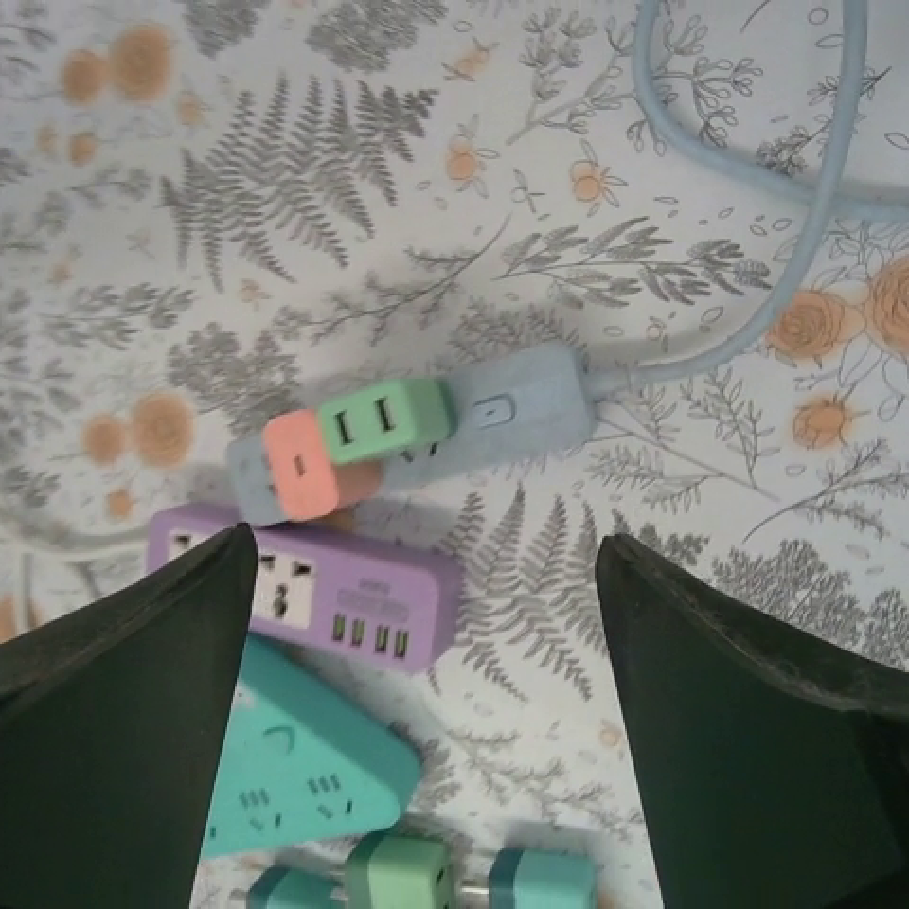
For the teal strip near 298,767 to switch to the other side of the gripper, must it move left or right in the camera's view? right
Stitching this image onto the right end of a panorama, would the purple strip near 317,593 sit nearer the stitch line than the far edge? yes
